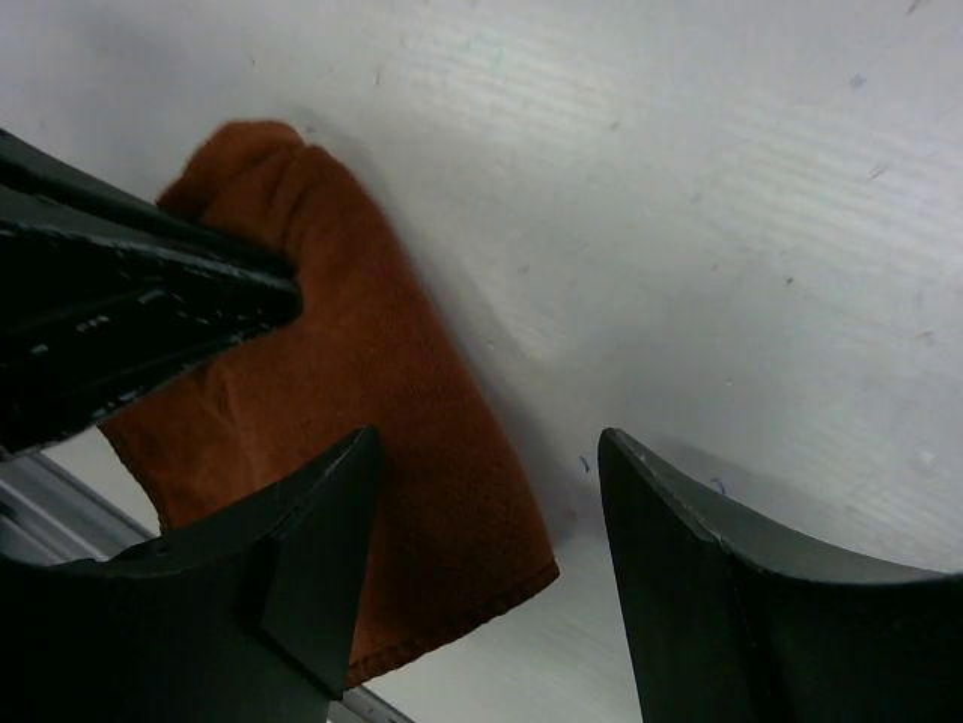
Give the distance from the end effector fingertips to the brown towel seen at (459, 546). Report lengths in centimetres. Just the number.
2.9

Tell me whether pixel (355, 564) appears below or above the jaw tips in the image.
below

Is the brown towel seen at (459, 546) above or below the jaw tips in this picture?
below

